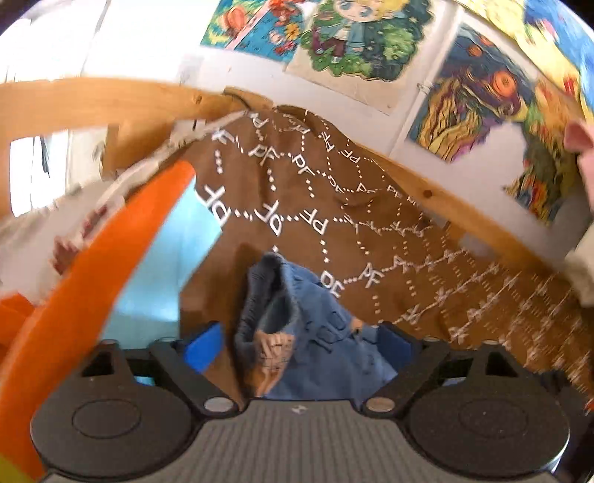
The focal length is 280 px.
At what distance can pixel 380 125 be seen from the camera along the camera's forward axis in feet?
1.814

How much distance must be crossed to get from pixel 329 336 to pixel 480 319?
34.7cm

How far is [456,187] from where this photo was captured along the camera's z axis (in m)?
0.584

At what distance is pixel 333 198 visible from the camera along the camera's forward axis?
1.103 ft

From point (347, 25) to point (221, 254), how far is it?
2.014ft

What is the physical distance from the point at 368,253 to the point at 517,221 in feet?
1.889

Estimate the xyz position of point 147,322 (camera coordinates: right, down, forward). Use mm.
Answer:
(-72, 30, 115)

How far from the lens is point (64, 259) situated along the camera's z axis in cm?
13.2

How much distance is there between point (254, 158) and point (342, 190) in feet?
0.530

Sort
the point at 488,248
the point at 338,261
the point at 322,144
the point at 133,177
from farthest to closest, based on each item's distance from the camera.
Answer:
the point at 488,248 → the point at 322,144 → the point at 338,261 → the point at 133,177

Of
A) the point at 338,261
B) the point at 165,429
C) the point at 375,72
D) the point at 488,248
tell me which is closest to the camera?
the point at 165,429

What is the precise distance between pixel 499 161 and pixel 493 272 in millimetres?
281

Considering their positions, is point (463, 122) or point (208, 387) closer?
point (208, 387)

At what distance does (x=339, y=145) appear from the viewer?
42.5 centimetres

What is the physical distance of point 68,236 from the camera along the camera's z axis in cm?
14.2

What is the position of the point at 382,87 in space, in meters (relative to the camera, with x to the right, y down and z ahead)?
(0.186, -0.381, 0.512)

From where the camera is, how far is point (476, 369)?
6.6cm

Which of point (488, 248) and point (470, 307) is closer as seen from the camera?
point (470, 307)

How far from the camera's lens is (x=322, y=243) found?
291 millimetres

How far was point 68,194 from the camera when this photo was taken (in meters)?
0.161

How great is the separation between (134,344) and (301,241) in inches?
7.51

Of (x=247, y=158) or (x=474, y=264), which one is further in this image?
(x=474, y=264)

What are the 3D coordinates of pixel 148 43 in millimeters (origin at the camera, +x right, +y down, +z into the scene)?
(-423, -602, 508)
